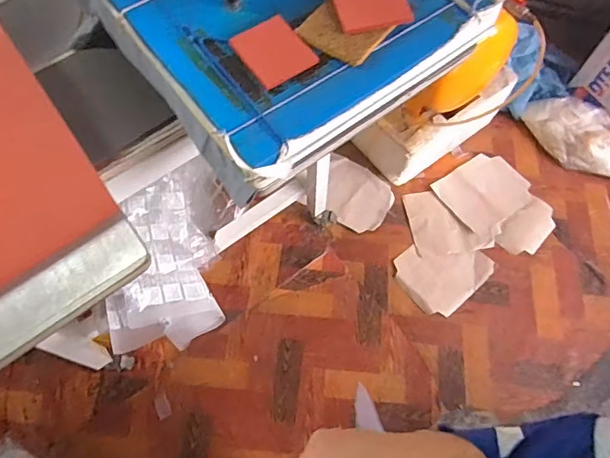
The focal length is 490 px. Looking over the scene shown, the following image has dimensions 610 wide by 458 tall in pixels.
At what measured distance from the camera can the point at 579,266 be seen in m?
1.533

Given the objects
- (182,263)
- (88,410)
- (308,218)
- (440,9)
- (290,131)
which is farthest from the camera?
(308,218)

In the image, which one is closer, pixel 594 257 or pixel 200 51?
pixel 200 51

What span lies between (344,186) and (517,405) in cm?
79.1

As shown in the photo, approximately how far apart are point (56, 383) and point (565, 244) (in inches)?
64.16

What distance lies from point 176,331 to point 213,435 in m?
0.452

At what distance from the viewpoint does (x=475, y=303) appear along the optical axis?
58.21 inches

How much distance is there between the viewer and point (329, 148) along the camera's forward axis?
0.619m

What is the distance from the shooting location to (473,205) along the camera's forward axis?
1.575m

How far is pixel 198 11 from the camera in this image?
0.631 metres

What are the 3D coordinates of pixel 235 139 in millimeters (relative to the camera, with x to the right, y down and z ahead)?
(-81, -104, 553)

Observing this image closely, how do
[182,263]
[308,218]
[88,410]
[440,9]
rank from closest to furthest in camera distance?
[440,9]
[182,263]
[88,410]
[308,218]

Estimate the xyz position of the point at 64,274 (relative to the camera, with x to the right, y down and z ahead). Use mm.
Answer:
(-281, 52, 562)

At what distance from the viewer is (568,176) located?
1653mm

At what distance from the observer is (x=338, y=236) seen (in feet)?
5.020

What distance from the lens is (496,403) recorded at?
1.354 meters

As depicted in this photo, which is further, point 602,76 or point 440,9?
point 602,76

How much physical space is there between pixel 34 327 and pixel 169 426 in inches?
35.78

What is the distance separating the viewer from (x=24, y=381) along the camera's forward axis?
1.397 m

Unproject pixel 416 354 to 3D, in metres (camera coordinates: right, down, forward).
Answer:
(0.311, 0.349, 1.403)

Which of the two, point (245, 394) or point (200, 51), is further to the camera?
point (245, 394)

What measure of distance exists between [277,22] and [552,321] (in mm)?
1262

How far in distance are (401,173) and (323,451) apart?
4.027ft
